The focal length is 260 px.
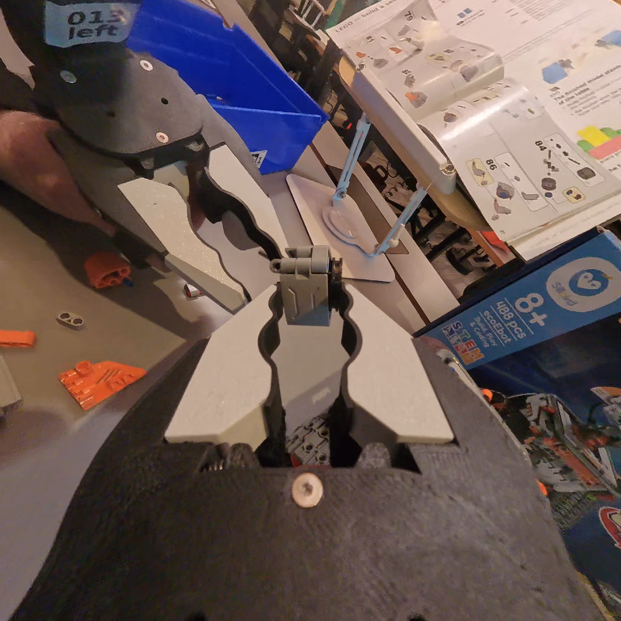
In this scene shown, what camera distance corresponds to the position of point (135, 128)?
137mm

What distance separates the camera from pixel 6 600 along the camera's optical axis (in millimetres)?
116

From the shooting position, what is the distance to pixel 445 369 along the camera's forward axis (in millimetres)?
81

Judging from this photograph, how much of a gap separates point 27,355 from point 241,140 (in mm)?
192

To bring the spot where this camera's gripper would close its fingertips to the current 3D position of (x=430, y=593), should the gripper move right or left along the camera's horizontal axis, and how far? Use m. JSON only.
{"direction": "right", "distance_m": 0.017}

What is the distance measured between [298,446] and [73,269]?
215 millimetres

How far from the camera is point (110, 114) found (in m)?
0.134

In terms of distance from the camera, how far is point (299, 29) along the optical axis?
6.622 feet

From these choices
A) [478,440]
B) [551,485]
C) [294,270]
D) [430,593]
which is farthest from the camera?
[551,485]

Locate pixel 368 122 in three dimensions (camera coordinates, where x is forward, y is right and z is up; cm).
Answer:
(37.2, 8.2, 26.9)

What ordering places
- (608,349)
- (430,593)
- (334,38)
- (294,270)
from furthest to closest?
(334,38), (608,349), (294,270), (430,593)

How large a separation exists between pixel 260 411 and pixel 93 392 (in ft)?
0.525

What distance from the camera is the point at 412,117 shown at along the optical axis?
307 millimetres

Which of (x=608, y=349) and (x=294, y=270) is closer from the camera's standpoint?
(x=294, y=270)

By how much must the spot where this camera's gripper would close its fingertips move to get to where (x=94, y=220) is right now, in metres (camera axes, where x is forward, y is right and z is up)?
(0.017, -0.141, 0.044)

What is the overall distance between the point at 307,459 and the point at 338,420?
0.040 m

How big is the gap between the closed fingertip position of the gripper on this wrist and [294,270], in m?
0.025

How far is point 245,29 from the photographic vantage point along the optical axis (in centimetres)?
87.3

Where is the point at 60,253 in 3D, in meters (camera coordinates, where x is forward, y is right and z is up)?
(0.202, -0.193, 0.044)

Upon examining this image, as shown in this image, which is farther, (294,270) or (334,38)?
(334,38)

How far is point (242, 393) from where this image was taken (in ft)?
0.238

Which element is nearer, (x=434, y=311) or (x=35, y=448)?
(x=35, y=448)

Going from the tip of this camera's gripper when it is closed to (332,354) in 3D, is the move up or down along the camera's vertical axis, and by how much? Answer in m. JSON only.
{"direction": "down", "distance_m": 0.064}

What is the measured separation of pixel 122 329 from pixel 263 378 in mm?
176

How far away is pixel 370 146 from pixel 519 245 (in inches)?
100.75

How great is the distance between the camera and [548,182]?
0.260m

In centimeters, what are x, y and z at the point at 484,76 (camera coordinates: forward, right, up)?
(30.3, 20.2, 27.2)
